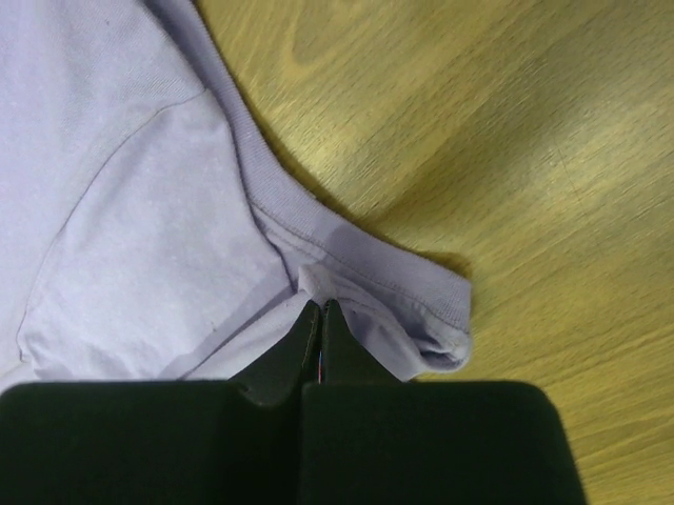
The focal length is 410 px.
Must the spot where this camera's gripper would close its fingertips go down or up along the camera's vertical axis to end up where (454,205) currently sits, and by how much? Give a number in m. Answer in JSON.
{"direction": "up", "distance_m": 0.038}

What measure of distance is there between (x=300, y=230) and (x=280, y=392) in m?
0.105

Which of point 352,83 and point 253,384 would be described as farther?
point 352,83

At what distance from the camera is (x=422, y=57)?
136 millimetres

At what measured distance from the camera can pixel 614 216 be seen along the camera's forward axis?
14.3 cm

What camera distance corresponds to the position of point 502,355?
0.181 m

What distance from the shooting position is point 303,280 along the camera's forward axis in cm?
17.3

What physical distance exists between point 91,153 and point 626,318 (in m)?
0.229

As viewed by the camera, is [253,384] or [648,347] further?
[648,347]

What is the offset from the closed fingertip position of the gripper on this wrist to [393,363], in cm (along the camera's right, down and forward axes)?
(2.9, 2.7, 2.7)

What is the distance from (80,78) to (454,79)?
0.459 feet

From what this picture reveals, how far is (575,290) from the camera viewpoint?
15.9 centimetres

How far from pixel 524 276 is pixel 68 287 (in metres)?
0.229

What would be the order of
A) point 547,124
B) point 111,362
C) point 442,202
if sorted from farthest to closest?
point 111,362
point 442,202
point 547,124

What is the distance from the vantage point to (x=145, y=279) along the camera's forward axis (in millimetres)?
203

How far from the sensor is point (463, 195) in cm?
15.3

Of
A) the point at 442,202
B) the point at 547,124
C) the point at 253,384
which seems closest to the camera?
the point at 253,384

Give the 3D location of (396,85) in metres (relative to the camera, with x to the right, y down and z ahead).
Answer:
(0.019, -0.058, 0.142)

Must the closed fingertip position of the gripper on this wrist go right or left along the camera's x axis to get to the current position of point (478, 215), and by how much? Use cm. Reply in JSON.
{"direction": "right", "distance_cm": 5.8}

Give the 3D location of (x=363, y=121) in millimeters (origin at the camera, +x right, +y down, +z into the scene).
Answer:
(9, -48, 150)

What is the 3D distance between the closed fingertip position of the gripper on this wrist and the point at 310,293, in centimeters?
2.0

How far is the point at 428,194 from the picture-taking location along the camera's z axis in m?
0.156

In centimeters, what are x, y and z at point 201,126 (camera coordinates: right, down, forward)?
(-5.2, -4.8, 15.5)

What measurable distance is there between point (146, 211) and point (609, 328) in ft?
0.657

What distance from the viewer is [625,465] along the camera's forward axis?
193 mm

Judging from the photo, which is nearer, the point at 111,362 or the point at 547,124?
the point at 547,124

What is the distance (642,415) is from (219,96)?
220 millimetres
